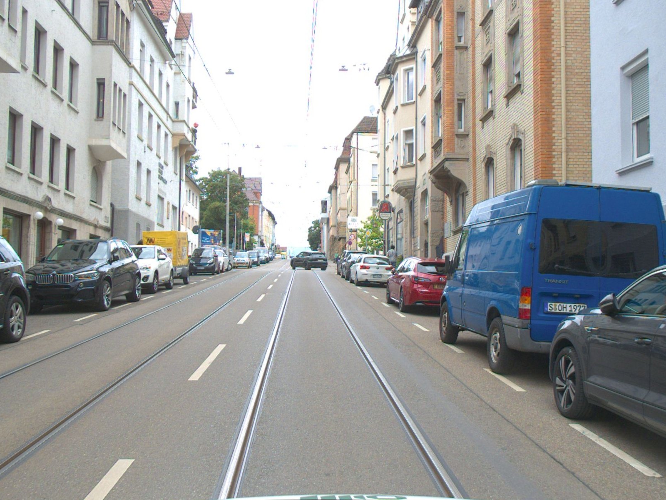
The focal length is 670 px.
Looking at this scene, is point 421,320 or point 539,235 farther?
point 421,320

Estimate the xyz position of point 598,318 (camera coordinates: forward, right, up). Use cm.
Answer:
(616, 241, -59)

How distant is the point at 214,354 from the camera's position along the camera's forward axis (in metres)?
9.77

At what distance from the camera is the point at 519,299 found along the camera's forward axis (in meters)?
8.38

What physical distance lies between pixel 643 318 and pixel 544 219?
8.81 ft

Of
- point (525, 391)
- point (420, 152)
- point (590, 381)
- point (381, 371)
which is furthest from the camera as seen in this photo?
point (420, 152)

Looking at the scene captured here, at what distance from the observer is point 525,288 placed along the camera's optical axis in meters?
8.14

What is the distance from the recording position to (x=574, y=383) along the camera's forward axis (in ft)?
21.8

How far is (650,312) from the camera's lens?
5566mm

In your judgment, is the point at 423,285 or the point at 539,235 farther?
the point at 423,285

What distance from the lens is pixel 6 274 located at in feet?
34.3

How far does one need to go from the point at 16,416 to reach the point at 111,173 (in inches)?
1037

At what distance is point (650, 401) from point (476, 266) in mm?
5072

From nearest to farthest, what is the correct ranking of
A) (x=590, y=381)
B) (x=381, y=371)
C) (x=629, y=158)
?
(x=590, y=381), (x=381, y=371), (x=629, y=158)

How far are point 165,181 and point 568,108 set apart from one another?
30.6 meters

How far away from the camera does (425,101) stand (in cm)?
3395

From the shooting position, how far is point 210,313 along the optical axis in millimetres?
15792

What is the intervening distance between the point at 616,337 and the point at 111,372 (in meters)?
5.72

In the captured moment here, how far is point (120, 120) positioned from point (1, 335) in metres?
20.4

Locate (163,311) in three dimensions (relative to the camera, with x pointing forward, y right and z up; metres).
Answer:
(16.51, -4.19, -1.45)

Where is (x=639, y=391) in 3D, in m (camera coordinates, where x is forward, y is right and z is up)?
(5.32, 2.40, -1.06)

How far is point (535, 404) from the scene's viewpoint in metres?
7.06

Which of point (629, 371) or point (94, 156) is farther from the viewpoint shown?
point (94, 156)
